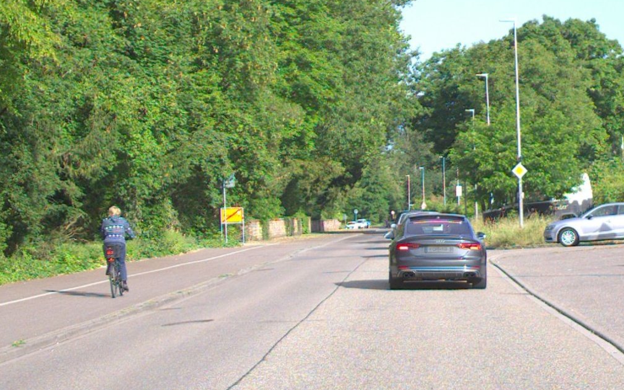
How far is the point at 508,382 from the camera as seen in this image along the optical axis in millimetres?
17897

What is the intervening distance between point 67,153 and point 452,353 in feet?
124

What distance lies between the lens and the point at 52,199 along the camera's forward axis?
177 feet

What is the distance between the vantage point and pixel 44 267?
49636mm

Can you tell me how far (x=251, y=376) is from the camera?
19.4 meters

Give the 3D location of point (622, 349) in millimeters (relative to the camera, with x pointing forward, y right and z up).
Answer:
(22222, 3268, -1618)

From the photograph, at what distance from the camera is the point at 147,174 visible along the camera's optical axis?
6365 cm

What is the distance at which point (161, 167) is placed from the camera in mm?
64980

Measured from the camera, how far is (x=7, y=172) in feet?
170

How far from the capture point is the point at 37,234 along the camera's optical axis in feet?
181

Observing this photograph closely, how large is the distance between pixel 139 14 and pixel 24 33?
71.0 ft

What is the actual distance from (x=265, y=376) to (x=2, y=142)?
89.1 ft

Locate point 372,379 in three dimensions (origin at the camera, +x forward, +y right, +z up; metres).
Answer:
(18.53, 0.53, -1.60)

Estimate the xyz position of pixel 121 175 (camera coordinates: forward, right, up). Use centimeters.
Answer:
(5940, -530, 54)

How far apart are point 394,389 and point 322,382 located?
923 millimetres

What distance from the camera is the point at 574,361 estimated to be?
2022 centimetres
